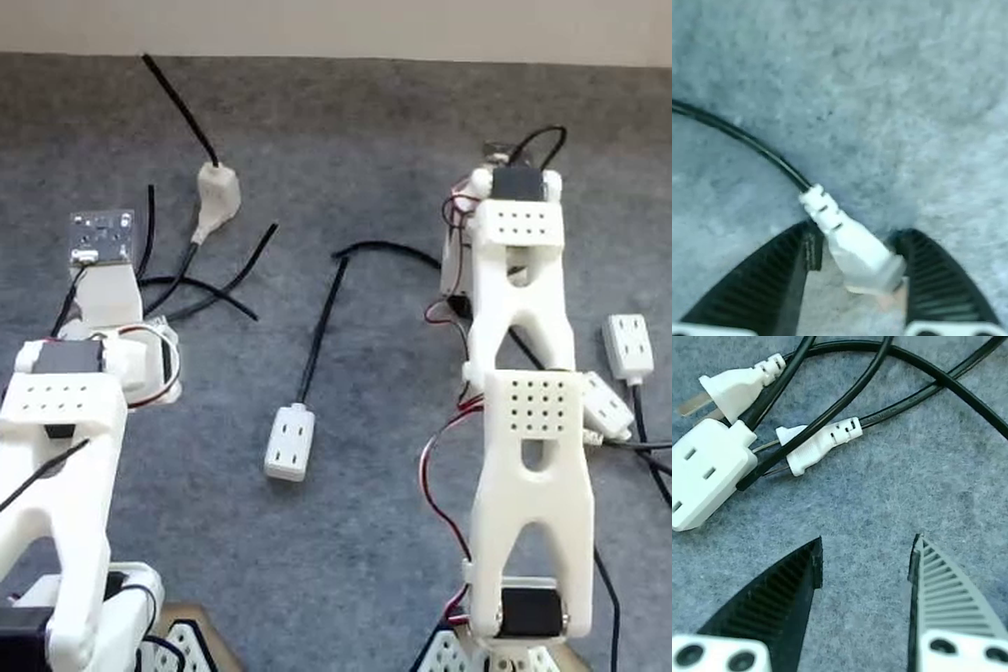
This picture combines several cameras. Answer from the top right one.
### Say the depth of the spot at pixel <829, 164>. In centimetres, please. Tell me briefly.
The camera is separated from the spot at pixel <829, 164> by 11.8 cm.

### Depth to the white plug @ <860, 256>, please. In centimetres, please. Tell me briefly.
The z-distance from the camera to the white plug @ <860, 256> is 11.4 cm.

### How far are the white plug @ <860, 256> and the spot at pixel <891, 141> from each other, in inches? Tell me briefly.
The white plug @ <860, 256> and the spot at pixel <891, 141> are 1.6 in apart.

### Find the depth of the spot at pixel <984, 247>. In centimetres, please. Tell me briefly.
Along the camera's viewing axis, the spot at pixel <984, 247> is 13.4 cm out.

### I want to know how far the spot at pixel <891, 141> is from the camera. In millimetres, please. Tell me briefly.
The spot at pixel <891, 141> is at a depth of 114 mm.

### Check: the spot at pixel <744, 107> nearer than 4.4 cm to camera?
No.

